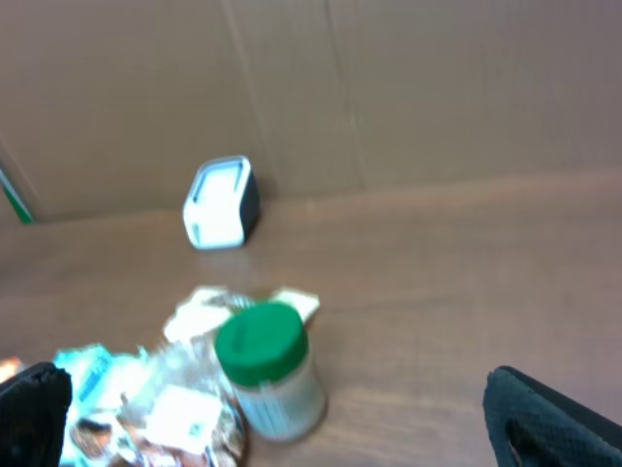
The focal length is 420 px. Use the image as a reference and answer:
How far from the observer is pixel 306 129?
2.109ft

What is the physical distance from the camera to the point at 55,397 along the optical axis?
0.285 ft

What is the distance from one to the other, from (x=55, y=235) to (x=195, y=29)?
51.8 centimetres

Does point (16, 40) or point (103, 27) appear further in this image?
point (16, 40)

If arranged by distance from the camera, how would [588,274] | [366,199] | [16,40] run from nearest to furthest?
1. [588,274]
2. [366,199]
3. [16,40]

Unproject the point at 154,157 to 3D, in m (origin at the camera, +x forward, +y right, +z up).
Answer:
(0.764, -0.291, 0.141)

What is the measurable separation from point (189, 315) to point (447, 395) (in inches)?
9.72

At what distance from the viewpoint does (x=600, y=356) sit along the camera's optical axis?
32.2 cm

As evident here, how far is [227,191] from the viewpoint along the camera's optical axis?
1.977 feet

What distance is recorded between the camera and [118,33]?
2.136 feet

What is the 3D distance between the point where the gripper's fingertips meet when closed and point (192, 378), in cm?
28.0

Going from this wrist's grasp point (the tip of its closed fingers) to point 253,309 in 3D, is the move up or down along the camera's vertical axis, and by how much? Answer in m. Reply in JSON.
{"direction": "down", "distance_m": 0.024}

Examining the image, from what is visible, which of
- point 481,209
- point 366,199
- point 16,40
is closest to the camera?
point 481,209

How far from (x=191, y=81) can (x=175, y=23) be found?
0.084 meters

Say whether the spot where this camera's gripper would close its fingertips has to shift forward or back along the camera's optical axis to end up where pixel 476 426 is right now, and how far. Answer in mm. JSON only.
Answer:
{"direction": "forward", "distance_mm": 200}

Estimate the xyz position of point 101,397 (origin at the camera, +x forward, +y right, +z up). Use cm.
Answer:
(35.9, -18.5, -14.5)

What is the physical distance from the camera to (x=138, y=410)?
1.065ft

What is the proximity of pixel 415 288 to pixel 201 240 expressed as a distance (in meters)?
0.315

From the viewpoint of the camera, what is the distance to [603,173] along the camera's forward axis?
0.545 meters

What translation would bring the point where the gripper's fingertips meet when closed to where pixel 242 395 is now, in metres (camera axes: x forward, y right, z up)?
(0.198, -0.042, -0.079)

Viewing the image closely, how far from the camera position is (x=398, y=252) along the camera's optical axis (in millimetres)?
498

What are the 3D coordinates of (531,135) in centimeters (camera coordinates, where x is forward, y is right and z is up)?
(55.7, 28.4, 12.6)

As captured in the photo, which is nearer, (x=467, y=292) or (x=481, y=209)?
(x=467, y=292)

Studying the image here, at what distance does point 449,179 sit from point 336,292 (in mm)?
276

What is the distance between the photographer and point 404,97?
57.7cm

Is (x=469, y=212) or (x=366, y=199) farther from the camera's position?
(x=366, y=199)

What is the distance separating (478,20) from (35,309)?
0.700m
